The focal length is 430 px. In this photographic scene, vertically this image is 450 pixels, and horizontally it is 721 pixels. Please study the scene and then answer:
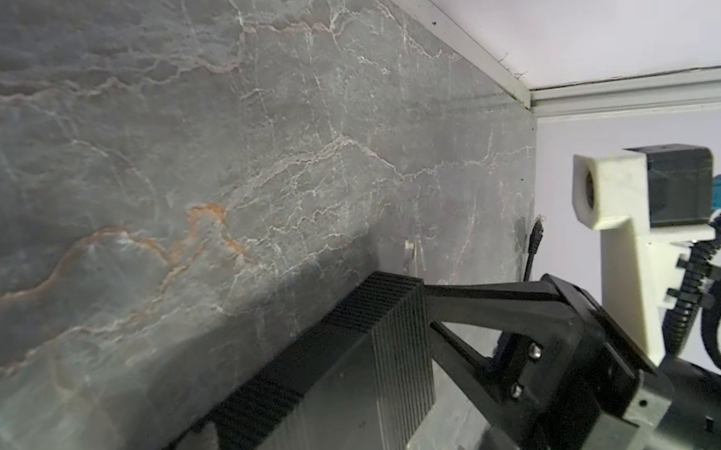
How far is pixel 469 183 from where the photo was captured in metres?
0.339

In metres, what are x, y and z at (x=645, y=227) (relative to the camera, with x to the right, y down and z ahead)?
(0.121, 0.001, 0.191)

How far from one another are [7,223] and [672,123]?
0.618 meters

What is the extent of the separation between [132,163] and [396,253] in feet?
0.510

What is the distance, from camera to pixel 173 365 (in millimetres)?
129

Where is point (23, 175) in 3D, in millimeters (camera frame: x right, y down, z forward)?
(-77, -11, 94)

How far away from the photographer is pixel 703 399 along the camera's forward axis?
0.203m

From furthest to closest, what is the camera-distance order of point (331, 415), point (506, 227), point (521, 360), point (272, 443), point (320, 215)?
point (506, 227)
point (521, 360)
point (320, 215)
point (331, 415)
point (272, 443)

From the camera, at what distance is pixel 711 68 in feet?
1.566

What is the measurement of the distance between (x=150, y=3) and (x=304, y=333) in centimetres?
12.1

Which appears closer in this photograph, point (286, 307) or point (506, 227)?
point (286, 307)

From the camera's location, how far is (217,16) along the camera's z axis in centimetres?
13.6

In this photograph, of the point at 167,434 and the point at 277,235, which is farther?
the point at 277,235

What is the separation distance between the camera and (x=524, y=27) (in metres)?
0.364

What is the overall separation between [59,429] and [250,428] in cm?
4.9

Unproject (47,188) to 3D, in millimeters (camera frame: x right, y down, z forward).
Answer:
(-74, -8, 98)

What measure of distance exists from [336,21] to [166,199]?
110 mm

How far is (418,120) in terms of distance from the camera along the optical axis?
10.24 inches

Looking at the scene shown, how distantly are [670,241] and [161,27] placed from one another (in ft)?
0.700

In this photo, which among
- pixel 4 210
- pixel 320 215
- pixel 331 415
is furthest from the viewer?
pixel 320 215

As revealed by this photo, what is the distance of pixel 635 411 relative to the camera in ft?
0.579

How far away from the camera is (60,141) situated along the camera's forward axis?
0.329 ft

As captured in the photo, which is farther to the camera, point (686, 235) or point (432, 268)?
point (432, 268)
